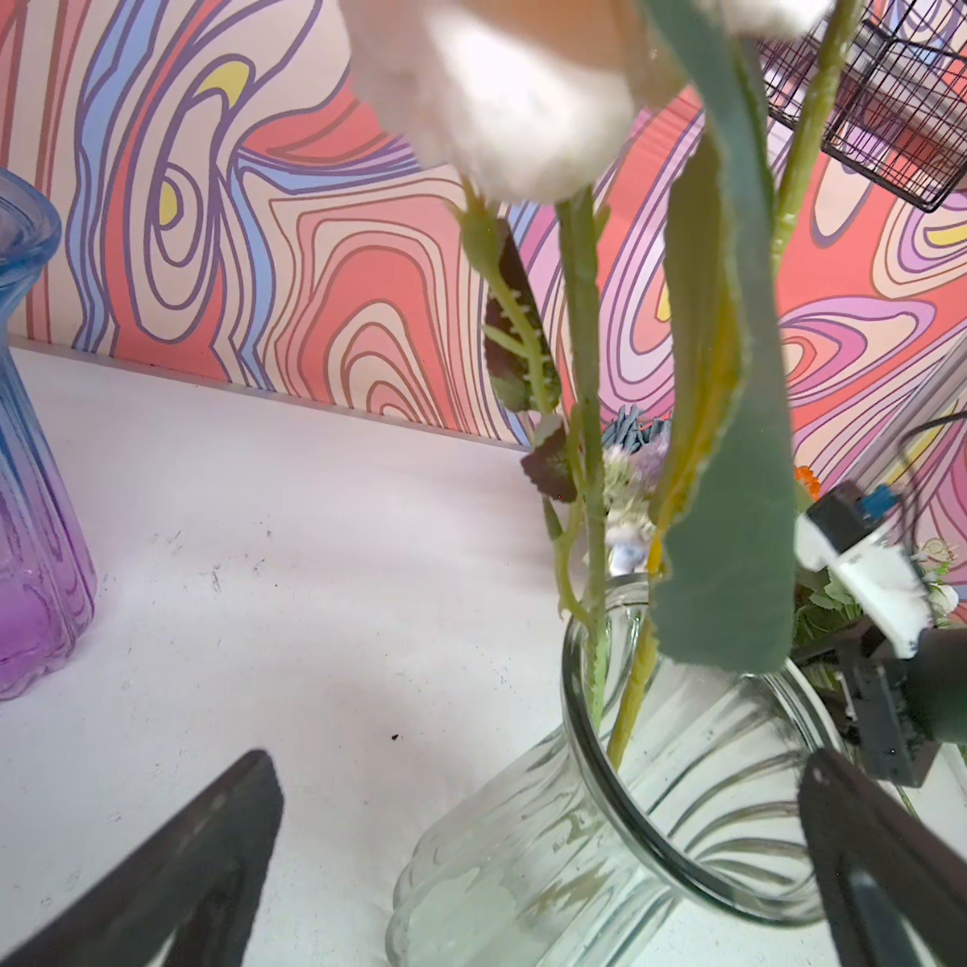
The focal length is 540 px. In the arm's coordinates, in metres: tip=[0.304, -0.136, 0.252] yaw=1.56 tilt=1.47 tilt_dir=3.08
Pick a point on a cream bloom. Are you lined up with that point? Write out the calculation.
Cream bloom: at (516, 89)
Going straight down, the gripper lands: below the image
Error right in the image: about -0.042 m
Error up in the image: about 0.024 m
Image right, in the arm's axes = (cos(yaw), sin(yaw)) = (cos(1.56), sin(1.56)) = (0.011, 1.000)
Image up, in the arm's axes = (-sin(yaw), cos(yaw)) = (-1.000, 0.011)
Move = error right * image right + error up * image up = -0.042 * (0.011, 1.000) + 0.024 * (-1.000, 0.011) = (-0.024, -0.042) m
Goal = tip + move = (0.304, -0.136) + (-0.024, -0.042) = (0.280, -0.178) m
Distance to move = sqrt((-0.024)^2 + (-0.042)^2) = 0.048 m
Lined up (within 0.02 m)? 0.048 >= 0.02, so no
